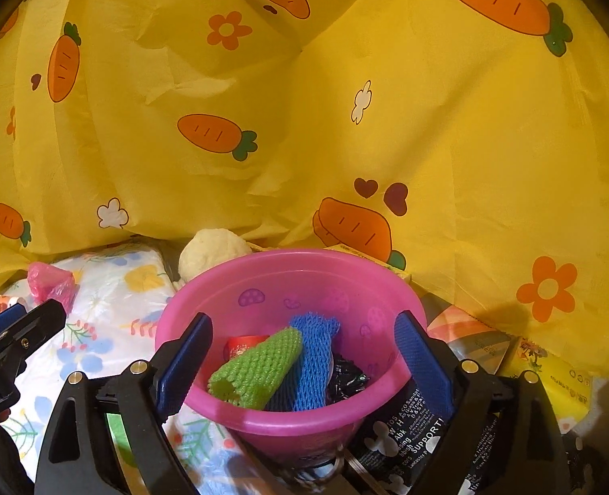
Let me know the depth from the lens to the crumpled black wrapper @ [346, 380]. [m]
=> Around 0.278 meters
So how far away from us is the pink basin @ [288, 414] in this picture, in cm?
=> Around 11.7 centimeters
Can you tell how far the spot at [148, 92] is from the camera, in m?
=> Around 0.349 meters
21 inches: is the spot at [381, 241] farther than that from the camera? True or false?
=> False
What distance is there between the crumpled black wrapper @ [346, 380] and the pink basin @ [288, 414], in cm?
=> Around 18.7 centimeters
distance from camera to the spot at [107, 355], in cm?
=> Around 21.4 centimeters
